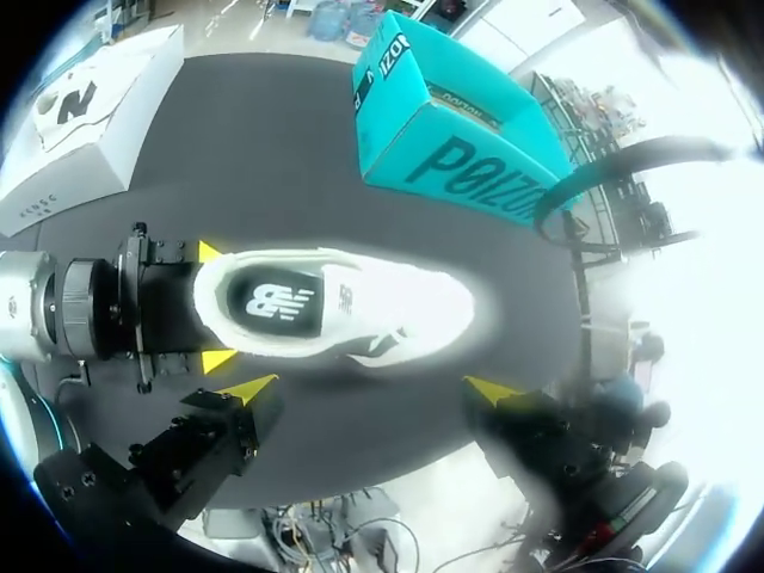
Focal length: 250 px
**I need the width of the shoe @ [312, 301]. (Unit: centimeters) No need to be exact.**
Roughly 8 cm.

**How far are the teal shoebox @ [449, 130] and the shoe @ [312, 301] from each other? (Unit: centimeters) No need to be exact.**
Roughly 22 cm.

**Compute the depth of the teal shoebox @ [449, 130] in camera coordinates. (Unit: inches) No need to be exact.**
Roughly 8 in.

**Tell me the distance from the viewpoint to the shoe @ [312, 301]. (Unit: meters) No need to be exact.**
Roughly 0.23 m.

